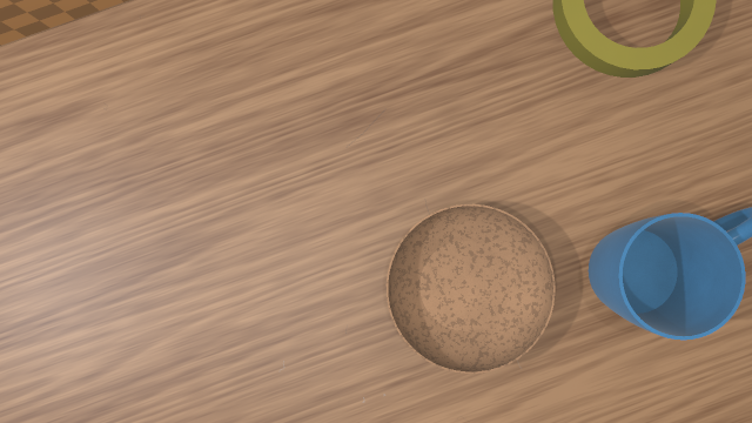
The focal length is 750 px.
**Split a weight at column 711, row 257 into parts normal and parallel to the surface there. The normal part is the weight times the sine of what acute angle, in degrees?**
4

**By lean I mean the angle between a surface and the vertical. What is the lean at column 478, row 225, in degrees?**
49

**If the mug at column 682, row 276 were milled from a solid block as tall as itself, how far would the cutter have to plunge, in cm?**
7.9

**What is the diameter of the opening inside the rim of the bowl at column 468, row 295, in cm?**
10.8

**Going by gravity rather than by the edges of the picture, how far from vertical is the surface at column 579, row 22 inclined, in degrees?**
90

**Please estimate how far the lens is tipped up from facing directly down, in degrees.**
3

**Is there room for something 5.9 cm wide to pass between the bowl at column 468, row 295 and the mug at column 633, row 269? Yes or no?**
no

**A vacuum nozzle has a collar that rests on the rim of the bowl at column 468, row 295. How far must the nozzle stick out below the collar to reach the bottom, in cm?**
3.2

